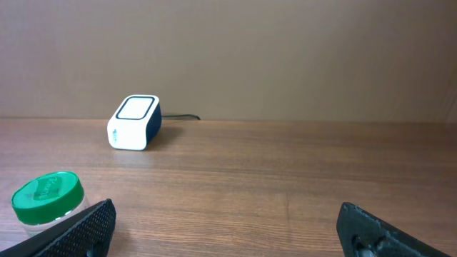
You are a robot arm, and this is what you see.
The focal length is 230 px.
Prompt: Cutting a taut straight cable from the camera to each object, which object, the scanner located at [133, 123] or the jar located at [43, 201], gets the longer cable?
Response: the scanner

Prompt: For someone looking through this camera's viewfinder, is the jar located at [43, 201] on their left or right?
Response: left

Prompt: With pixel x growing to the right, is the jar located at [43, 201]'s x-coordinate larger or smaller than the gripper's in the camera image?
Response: smaller

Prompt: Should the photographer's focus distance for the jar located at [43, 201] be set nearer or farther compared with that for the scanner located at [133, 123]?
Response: nearer

